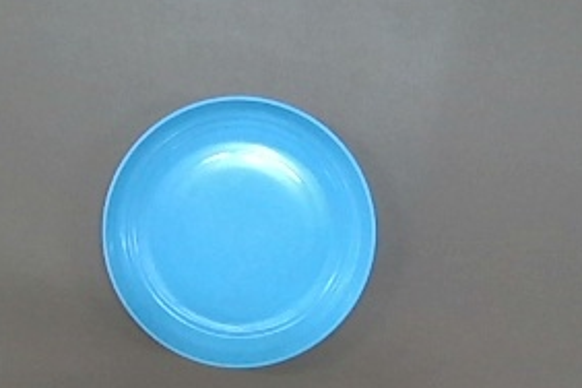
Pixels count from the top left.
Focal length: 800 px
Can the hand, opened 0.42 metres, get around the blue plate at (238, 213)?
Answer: yes
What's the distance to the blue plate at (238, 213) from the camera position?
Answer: ~0.594 metres
